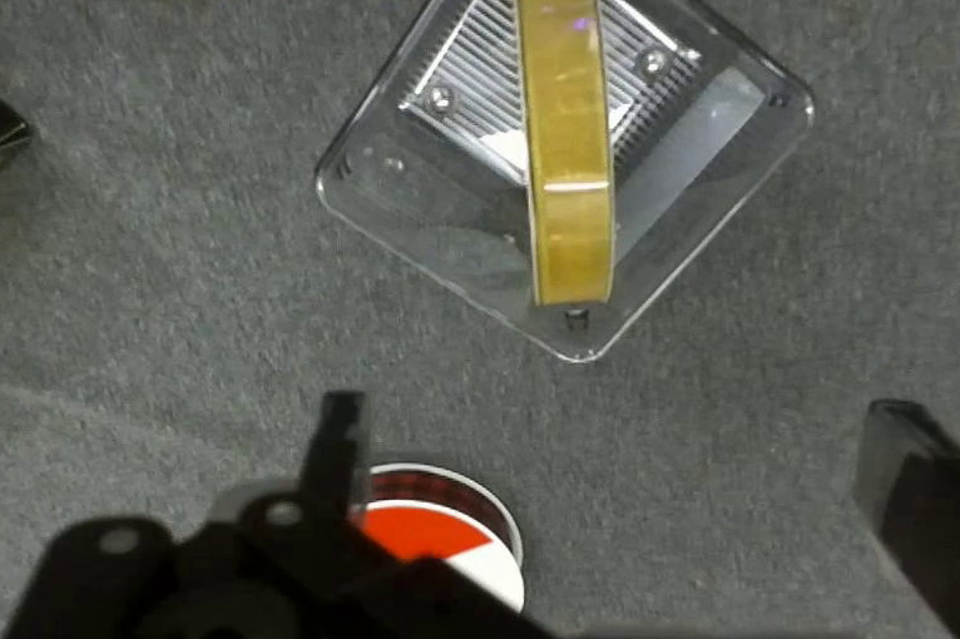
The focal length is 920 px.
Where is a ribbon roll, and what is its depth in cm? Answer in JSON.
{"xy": [570, 129], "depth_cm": 21.2}
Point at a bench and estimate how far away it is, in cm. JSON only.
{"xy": [128, 291], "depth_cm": 36.8}
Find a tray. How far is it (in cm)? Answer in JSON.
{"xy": [416, 204], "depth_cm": 33.8}
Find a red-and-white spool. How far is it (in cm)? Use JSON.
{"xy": [435, 530], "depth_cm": 38.6}
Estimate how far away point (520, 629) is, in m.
0.090
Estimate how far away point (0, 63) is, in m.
0.326
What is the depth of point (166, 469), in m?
0.412
